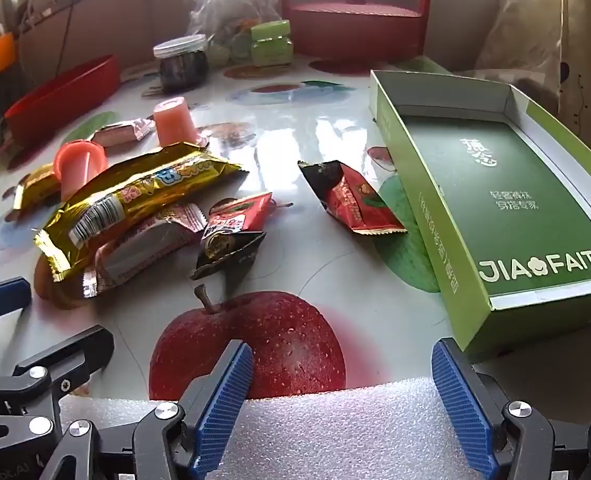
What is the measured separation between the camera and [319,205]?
0.182 meters

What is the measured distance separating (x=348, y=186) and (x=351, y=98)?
17.4 cm

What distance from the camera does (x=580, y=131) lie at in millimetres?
396

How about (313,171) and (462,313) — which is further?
(313,171)

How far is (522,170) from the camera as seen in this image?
7.60 inches

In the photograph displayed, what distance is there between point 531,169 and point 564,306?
0.512ft

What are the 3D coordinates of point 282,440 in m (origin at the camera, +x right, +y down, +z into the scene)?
(-0.007, 0.068, 0.096)

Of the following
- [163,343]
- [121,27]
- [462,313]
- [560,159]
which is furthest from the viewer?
[121,27]

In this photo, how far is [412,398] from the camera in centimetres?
10.1

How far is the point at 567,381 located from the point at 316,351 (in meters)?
0.111

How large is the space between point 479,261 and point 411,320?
0.164ft

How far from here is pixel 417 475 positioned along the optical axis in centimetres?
8.1

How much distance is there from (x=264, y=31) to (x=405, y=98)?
0.674ft

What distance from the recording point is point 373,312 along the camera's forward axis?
5.21 inches

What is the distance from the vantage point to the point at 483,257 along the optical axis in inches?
5.62

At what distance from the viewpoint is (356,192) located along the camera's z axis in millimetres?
159

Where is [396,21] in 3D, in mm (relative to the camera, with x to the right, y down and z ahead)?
(128, -307, 360)

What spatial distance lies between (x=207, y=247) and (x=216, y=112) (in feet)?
0.656

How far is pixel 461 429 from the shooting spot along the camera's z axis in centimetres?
7.3

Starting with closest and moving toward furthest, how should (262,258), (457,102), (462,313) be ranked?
(462,313), (262,258), (457,102)

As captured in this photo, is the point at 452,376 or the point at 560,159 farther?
the point at 560,159

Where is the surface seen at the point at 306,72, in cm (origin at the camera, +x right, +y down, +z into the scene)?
(0.8, -20.3, 35.7)

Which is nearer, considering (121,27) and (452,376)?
(452,376)
